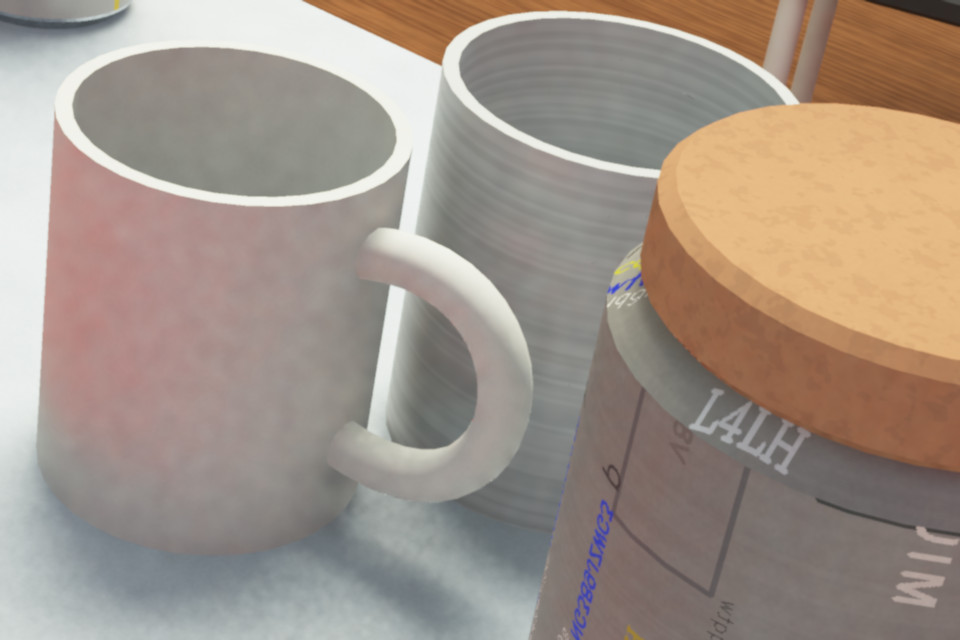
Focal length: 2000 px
Between the spot at 934,442 and the mug at pixel 243,302, the greater distance from the camera belongs to the mug at pixel 243,302.
Between the spot at 797,490 and the spot at 60,396, the greater distance from the camera belongs to the spot at 60,396.
Between the spot at 61,147 and the spot at 29,280, the greater distance from the camera belongs to the spot at 29,280.
The spot at 74,308 lies at roughly 36.4 cm from the camera.
